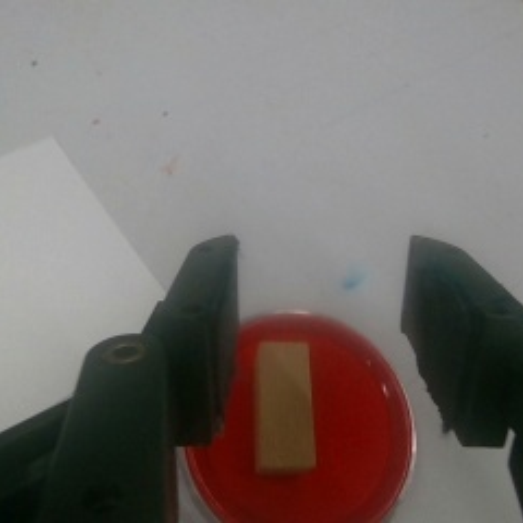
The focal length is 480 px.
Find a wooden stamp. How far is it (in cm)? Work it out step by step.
Position in the image: (284, 406)
Endpoints: (282, 342), (286, 473)
Size in the image = sqrt((286 - 282)^2 + (473 - 342)^2) = 131 px
Real size ≈ 3.6 cm
Distance from the camera = focal length * real size / size in the image = 480 * 3.6 / 131 = 13.2 cm
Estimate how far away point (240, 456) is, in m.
0.145
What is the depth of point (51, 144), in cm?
20.9
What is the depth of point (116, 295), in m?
0.179
